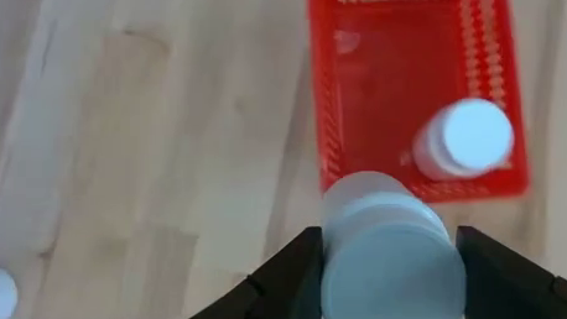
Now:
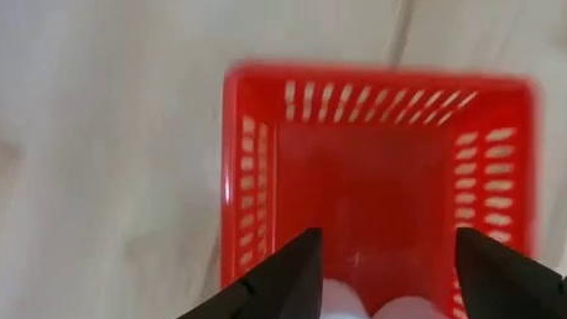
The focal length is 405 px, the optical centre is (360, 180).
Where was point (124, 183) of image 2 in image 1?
[235, 62]
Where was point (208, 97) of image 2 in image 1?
[284, 2]
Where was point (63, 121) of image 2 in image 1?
[196, 26]
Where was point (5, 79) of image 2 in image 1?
[161, 4]
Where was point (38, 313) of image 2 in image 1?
[187, 152]
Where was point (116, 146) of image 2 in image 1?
[229, 39]
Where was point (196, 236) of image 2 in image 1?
[284, 93]
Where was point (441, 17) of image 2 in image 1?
out of view
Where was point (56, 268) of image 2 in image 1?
[196, 121]
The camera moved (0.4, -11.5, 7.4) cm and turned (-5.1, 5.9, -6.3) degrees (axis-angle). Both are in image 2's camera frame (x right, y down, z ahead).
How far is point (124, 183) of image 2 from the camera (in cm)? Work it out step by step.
In image 1: (235, 62)
Lens distortion: small
Without the rotation = (235, 62) rotated by (5.1, -5.9, 6.3) degrees = (200, 0)
Shift in y = 0 - 183 = -183 px
Pixels from centre = 0 - 180 = -180 px
Depth = (focal length · move down - pixels from centre · move ahead) / shift = (405 · (-11.5) - (-180) · 7.4) / (-183) = (-4657.5 - (-1332)) / (-183) = -3325.5 / (-183) = 18.2 cm
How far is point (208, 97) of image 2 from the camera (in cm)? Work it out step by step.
In image 1: (284, 2)
Lens distortion: small
Without the rotation = (284, 2) rotated by (5.1, -5.9, 6.3) degrees = (259, -58)
Shift in y = -58 - 97 = -155 px
Pixels from centre = -58 - 180 = -238 px
Depth = (focal length · move down - pixels from centre · move ahead) / shift = (405 · (-11.5) - (-238) · 7.4) / (-155) = (-4657.5 - (-1761.2)) / (-155) = -2896.3 / (-155) = 18.7 cm
